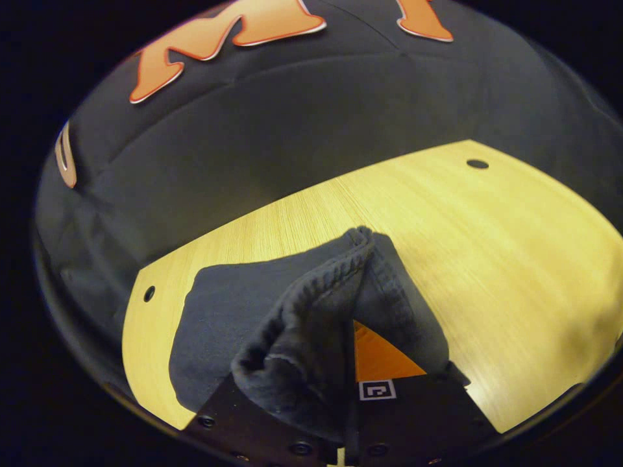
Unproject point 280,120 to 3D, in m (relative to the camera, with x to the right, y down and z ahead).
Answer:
(-0.066, -0.235, 0.328)

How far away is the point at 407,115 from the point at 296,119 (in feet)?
0.781

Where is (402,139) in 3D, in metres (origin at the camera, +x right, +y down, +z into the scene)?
(0.197, -0.246, 0.394)

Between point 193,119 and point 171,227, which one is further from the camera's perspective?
point 171,227

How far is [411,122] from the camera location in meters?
0.363

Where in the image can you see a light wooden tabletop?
[512,259]

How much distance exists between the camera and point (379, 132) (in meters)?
0.376

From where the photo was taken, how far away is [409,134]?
1.264 feet

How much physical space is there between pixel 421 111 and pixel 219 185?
0.479 meters

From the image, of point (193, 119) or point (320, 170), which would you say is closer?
point (193, 119)

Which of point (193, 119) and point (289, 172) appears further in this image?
point (289, 172)

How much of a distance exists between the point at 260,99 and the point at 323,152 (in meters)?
0.177

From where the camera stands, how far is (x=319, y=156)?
1.298ft

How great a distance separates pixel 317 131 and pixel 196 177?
27.1 cm

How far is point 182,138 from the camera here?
31.0cm

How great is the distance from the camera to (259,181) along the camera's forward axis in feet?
1.372

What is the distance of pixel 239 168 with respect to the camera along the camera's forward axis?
1.270 ft

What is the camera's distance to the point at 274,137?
1.150 feet
